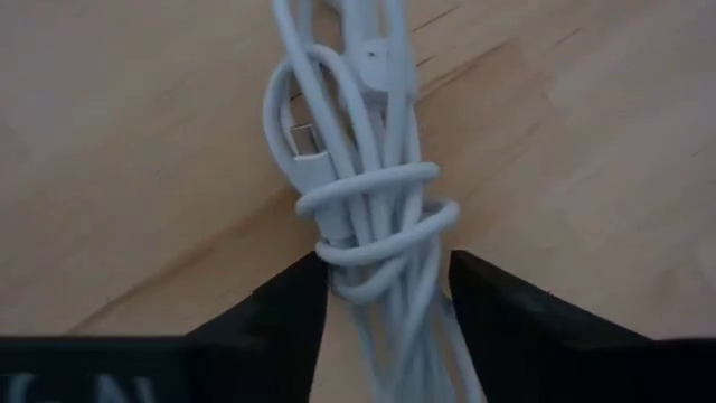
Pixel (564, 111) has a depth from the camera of 0.12 metres.
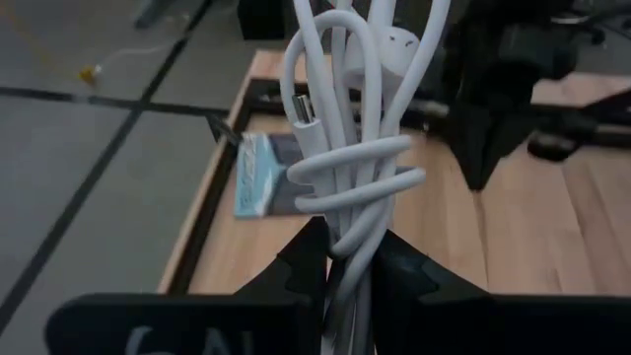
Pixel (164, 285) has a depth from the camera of 0.41 metres.
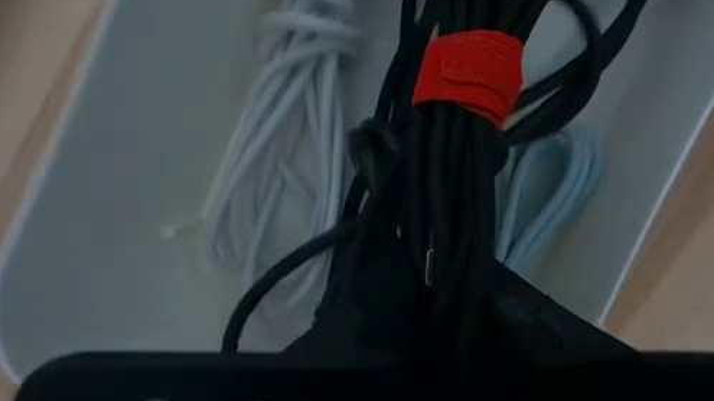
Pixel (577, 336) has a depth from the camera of 0.06 metres.
